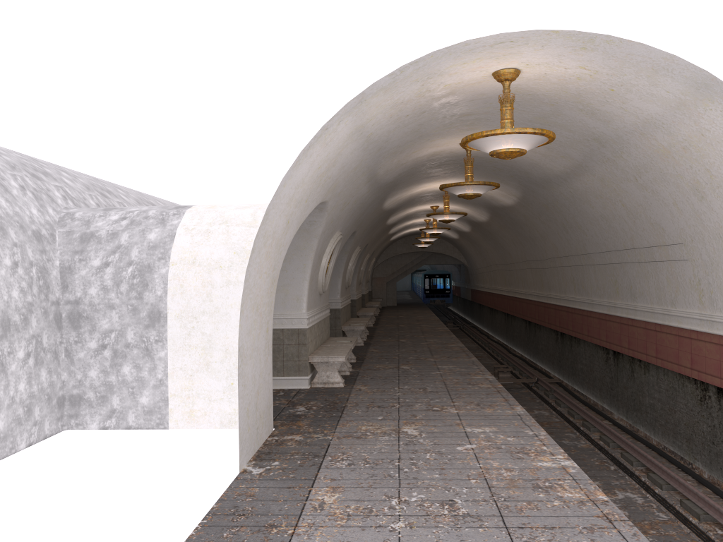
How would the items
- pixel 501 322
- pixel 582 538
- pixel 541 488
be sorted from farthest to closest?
pixel 501 322, pixel 541 488, pixel 582 538

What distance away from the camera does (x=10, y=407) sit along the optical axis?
6.53 meters

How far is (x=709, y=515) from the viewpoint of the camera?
7.02 metres

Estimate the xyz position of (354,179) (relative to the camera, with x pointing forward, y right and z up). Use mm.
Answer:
(9345, -100, 1365)

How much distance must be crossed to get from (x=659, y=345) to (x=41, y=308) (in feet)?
29.0

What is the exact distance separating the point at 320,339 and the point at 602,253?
563 centimetres

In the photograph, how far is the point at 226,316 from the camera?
7.51 metres

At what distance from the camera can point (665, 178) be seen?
26.4 ft

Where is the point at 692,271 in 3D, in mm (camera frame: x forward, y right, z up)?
(8548, 4526, -5)

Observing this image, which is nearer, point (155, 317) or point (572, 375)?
point (155, 317)

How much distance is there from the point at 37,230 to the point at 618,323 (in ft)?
32.0

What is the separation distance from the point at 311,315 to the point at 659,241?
5.55 meters

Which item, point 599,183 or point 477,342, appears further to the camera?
point 477,342

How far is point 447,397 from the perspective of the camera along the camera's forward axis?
30.1ft

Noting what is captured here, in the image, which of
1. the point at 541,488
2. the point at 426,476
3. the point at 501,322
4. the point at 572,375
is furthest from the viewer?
the point at 501,322

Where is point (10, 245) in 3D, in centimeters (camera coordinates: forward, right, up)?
(692, -388, 28)

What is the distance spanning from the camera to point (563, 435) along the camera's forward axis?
11.3m

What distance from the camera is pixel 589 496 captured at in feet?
16.5

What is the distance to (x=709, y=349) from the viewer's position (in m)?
8.28

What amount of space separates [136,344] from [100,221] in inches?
70.9

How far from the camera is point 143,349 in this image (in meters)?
7.55

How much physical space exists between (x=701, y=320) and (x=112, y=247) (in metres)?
7.78

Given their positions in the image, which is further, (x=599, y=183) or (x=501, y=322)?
(x=501, y=322)
